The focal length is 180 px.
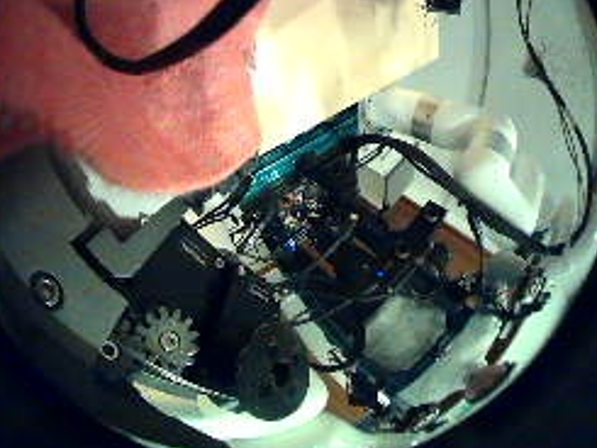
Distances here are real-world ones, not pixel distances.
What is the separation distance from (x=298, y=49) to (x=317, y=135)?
0.613ft

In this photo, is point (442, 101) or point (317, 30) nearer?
point (317, 30)

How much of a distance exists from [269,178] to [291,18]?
273mm

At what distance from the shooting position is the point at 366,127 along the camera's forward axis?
39.2cm

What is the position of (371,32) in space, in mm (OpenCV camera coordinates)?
(142, -300, 185)

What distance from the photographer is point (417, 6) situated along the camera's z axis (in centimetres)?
17.8

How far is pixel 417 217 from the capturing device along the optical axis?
226 millimetres

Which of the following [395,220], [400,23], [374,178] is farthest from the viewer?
[395,220]

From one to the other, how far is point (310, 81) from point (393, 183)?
1153mm

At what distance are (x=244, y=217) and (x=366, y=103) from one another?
0.367 metres

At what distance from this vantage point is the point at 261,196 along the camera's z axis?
36.6 centimetres

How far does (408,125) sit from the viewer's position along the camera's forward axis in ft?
0.987

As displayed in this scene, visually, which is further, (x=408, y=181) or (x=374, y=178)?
(x=408, y=181)

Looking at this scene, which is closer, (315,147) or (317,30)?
(317,30)

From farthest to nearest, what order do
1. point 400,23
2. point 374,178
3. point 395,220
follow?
point 395,220
point 374,178
point 400,23

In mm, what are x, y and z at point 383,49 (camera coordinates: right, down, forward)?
(180, -301, 223)

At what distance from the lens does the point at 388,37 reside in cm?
20.8

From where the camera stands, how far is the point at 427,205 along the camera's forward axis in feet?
0.751

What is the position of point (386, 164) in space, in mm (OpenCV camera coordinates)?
(557, -329, 1072)

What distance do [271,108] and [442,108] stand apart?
0.309 metres

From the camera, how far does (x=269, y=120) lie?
211 mm

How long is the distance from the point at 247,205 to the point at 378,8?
0.458 m

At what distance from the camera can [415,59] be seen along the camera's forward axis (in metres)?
0.292
